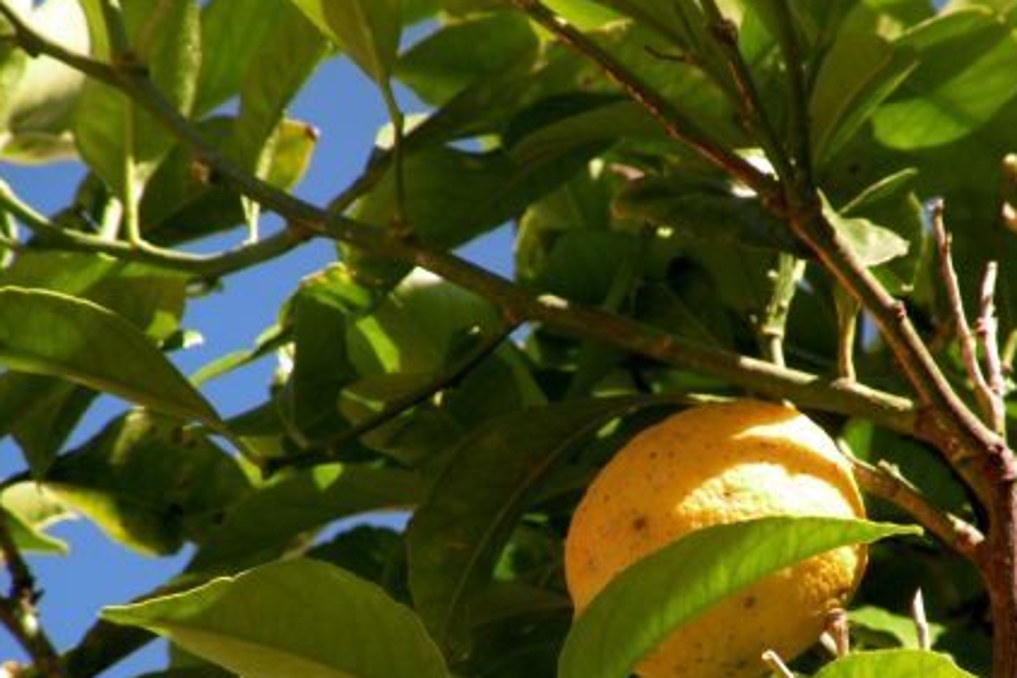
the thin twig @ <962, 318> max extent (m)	0.060
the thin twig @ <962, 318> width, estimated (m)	0.004
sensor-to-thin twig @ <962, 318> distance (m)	0.776
